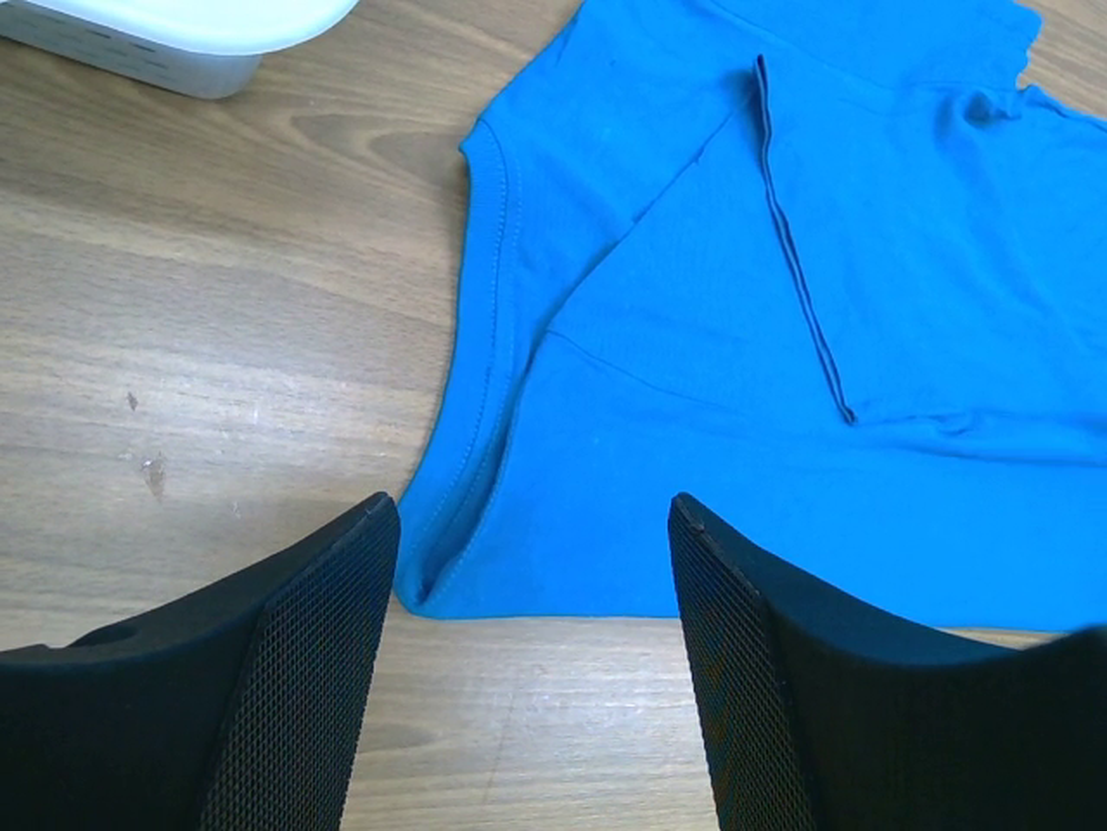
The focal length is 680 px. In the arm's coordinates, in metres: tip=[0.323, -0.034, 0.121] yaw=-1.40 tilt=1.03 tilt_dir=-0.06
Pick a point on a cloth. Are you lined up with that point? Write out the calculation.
Cloth: pixel (770, 241)
Where the gripper would land if it went straight down: (437, 507)
Gap right in the image ≈ 0.149 m
Gap up in the image ≈ 0.120 m
Image right, in the arm's axes = (cos(yaw), sin(yaw)) = (cos(-1.40), sin(-1.40)) = (0.170, -0.985)
Image up, in the arm's axes = (-sin(yaw), cos(yaw)) = (0.985, 0.170)
Move = gap right × image right + gap up × image up = 0.149 × (0.170, -0.985) + 0.120 × (0.985, 0.170) = (0.144, -0.126) m
Target = tip + move = (0.323, -0.034) + (0.144, -0.126) = (0.467, -0.160) m
Length of the move = √(0.144² + (-0.126)²) = 0.191 m
Lined up (within 0.02 m)? 0.191 ≥ 0.02, so no
